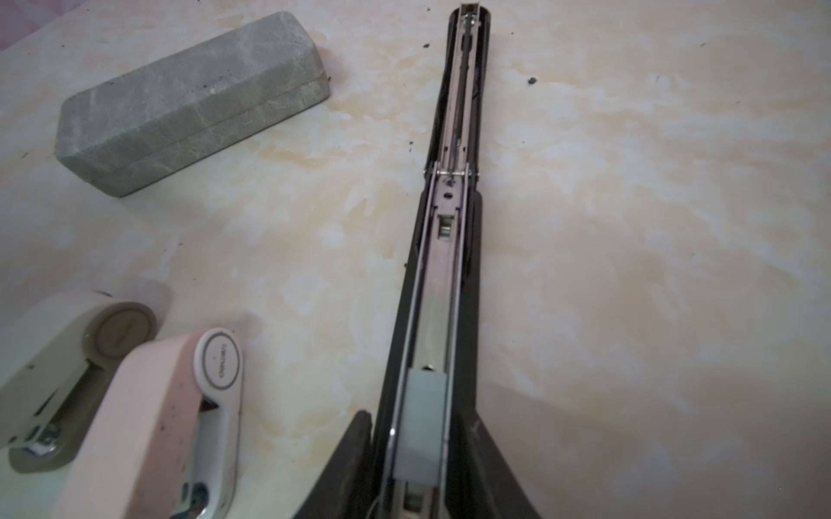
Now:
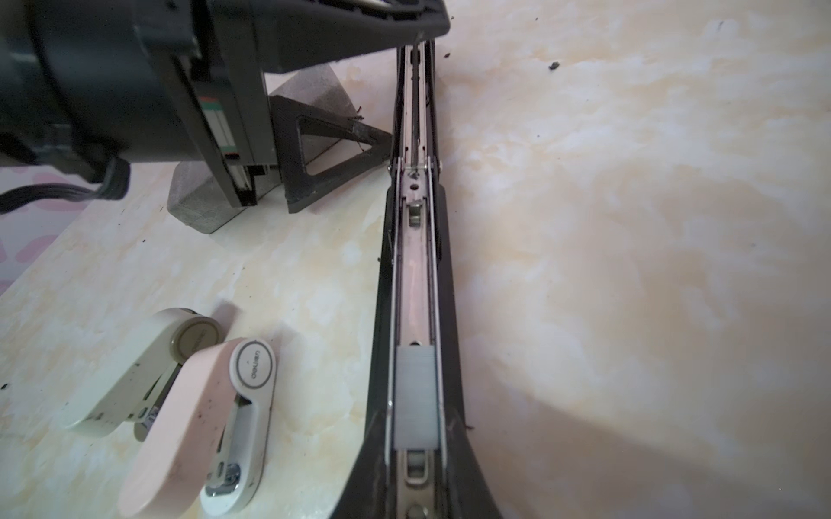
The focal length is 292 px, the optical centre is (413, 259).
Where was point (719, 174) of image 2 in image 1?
[666, 196]
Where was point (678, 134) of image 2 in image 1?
[635, 160]
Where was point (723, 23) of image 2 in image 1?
[660, 76]
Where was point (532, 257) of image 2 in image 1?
[527, 253]
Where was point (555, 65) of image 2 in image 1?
[532, 80]
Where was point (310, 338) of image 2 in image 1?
[289, 329]
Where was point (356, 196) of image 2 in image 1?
[335, 173]
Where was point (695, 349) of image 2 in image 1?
[660, 334]
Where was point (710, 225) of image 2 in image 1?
[663, 236]
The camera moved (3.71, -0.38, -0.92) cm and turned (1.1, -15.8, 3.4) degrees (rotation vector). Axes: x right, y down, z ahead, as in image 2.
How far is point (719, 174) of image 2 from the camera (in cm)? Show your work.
In image 1: (666, 196)
Lens distortion: small
Corrected for the turn = (666, 196) rotated by (-1.1, 15.8, -3.4) degrees = (849, 156)
Parallax in x = 849 - 719 = 130 px
Pixels from centre = 849 - 413 = 436 px
Depth = (focal length * move right - pixels from centre * move ahead) / parallax = (292 * 3.71 - 436 * (-0.92)) / 130 = (1083.32 - (-401.12)) / 130 = 1484.44 / 130 = 11.4 cm
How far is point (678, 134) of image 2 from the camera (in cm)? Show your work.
In image 1: (635, 160)
Lens distortion: small
Corrected for the turn = (635, 160) rotated by (-1.1, 15.8, -3.4) degrees = (789, 116)
Parallax in x = 789 - 678 = 111 px
Pixels from centre = 789 - 413 = 376 px
Depth = (focal length * move right - pixels from centre * move ahead) / parallax = (292 * 3.71 - 376 * (-0.92)) / 111 = (1083.32 - (-345.92)) / 111 = 1429.24 / 111 = 12.9 cm
